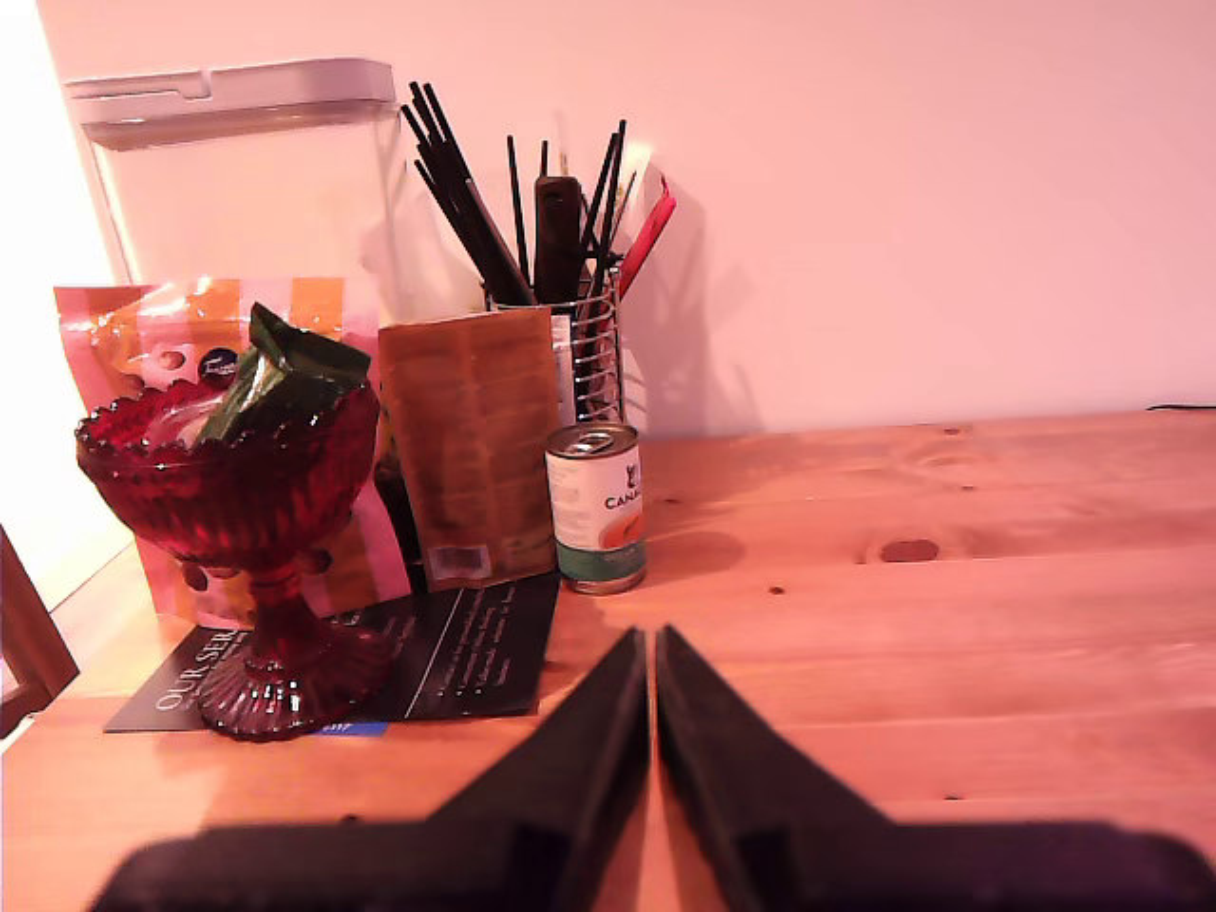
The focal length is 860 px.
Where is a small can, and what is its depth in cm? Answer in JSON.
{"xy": [593, 460], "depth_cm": 47.6}
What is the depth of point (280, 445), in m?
0.366
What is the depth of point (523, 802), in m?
0.083
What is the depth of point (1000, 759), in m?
0.373
